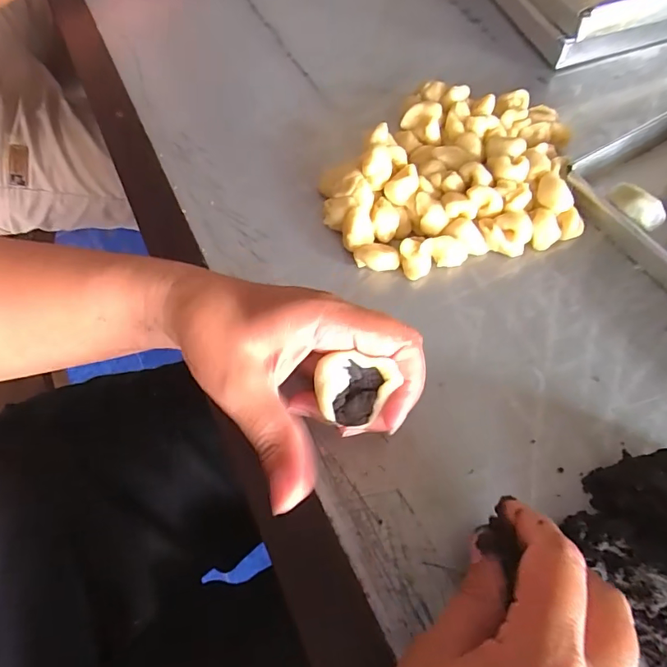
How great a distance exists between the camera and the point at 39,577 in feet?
1.090

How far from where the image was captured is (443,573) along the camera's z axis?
24.0 cm

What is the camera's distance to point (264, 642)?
354 millimetres

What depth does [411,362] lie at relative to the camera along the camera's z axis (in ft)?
0.726

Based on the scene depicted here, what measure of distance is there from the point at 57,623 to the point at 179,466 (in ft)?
0.425

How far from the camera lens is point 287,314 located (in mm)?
221

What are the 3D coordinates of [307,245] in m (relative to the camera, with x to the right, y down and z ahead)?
(-0.019, -0.065, 0.340)

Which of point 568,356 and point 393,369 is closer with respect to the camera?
point 393,369

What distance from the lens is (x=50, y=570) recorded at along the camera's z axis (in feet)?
1.104

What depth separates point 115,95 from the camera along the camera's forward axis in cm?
40.7

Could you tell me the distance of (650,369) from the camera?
0.288 metres

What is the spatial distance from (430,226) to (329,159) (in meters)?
0.106

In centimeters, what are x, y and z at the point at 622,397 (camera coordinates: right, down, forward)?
(17.6, 3.9, 28.0)

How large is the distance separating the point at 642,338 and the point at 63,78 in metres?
0.855

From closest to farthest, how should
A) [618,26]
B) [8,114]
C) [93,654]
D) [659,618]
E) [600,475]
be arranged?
[659,618], [600,475], [93,654], [618,26], [8,114]

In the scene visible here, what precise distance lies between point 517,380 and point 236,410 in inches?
6.96

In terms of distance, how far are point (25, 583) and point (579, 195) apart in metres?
0.485

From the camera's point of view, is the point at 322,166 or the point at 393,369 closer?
the point at 393,369

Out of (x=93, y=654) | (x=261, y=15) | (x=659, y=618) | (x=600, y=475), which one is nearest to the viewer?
(x=659, y=618)

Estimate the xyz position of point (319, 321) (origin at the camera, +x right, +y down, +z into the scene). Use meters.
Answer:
(-0.007, -0.006, 0.218)

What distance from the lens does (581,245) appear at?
0.334 meters

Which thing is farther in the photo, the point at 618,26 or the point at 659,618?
the point at 618,26

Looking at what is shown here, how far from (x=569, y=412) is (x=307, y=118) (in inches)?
12.42
